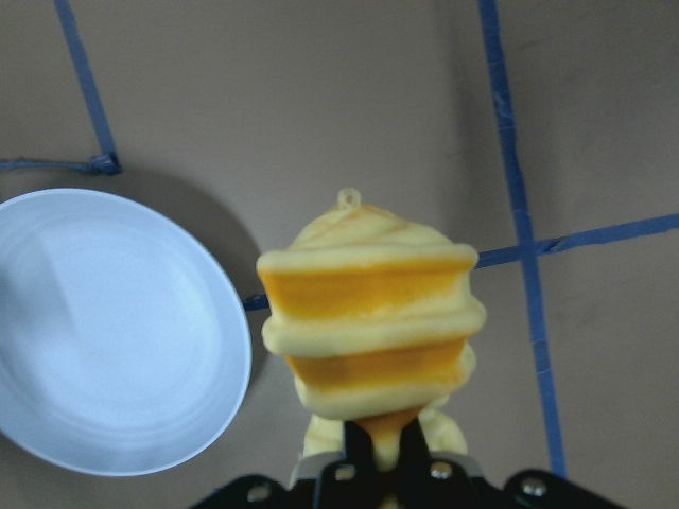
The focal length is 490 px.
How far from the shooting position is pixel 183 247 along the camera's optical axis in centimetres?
31.6

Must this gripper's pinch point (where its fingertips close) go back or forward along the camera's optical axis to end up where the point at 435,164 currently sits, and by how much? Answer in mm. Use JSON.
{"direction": "forward", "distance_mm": 141}

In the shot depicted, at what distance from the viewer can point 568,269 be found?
0.311 metres

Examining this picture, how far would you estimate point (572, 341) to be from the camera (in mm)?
322

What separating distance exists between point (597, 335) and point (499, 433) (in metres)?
0.095

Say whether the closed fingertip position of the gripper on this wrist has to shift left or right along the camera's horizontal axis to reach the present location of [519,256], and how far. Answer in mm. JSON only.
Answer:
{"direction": "right", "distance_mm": 99}

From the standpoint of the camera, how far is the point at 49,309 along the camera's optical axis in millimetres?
338

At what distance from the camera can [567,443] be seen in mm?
340

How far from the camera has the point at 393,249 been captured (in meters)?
0.129

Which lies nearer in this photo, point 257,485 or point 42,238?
point 257,485

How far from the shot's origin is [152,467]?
1.114 ft

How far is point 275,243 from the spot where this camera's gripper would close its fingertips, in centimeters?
18.2

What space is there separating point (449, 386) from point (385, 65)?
0.698 feet

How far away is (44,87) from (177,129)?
3.47 inches

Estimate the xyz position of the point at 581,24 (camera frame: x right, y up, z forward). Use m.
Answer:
(0.133, 0.128, 0.276)

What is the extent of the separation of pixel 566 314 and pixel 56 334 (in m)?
0.347

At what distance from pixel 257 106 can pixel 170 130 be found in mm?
58

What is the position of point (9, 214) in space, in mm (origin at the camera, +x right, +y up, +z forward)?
(-207, 22, 300)

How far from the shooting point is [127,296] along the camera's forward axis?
1.093 ft

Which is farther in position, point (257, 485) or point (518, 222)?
point (518, 222)

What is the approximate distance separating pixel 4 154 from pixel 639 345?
0.433 metres

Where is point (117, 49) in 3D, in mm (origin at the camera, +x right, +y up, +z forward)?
(-139, 123, 297)

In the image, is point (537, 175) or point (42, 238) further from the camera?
point (42, 238)

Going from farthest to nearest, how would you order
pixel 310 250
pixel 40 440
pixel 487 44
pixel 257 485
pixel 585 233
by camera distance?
pixel 40 440 → pixel 585 233 → pixel 487 44 → pixel 310 250 → pixel 257 485

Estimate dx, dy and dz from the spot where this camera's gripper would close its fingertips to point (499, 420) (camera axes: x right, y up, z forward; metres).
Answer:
(0.095, -0.057, 0.180)

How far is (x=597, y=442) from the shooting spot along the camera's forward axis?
1.110 feet

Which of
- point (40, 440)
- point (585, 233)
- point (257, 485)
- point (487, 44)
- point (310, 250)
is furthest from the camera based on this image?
point (40, 440)
